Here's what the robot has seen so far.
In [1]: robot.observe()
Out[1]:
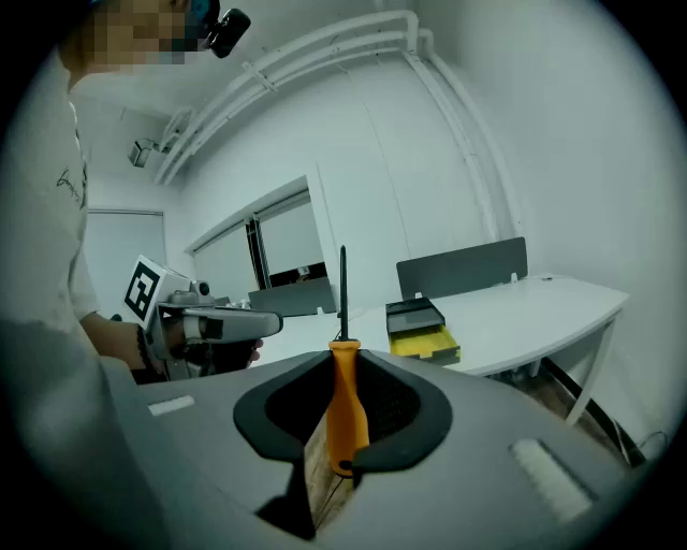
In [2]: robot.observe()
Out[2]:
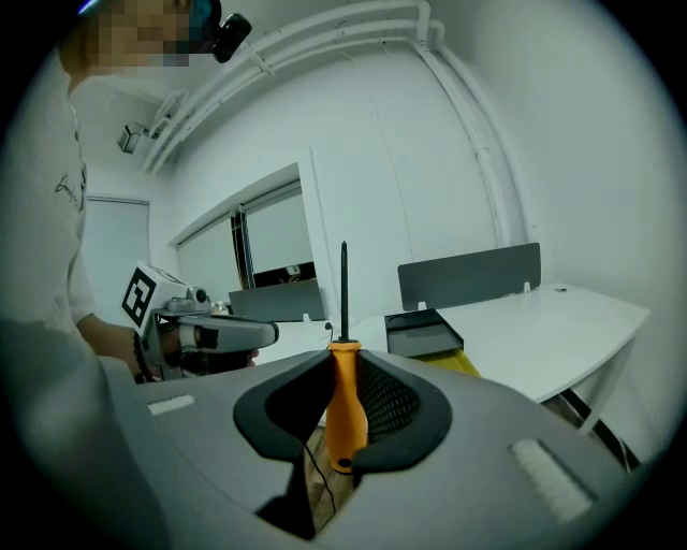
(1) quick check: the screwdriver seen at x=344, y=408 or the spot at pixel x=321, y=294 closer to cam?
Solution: the screwdriver seen at x=344, y=408
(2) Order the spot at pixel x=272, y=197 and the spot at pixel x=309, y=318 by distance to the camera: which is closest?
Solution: the spot at pixel x=309, y=318
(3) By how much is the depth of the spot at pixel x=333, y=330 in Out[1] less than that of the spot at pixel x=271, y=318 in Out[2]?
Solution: 222 mm
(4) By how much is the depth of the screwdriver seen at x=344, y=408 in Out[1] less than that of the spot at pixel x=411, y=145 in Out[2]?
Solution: 663 mm
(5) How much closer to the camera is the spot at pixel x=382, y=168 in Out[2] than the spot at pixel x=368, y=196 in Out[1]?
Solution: 179 mm
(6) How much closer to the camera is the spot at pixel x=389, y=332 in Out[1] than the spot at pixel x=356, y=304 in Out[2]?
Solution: 412 mm
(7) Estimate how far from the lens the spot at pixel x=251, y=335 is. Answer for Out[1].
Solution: 146 mm
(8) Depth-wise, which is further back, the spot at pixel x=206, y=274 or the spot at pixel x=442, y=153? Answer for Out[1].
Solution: the spot at pixel x=206, y=274
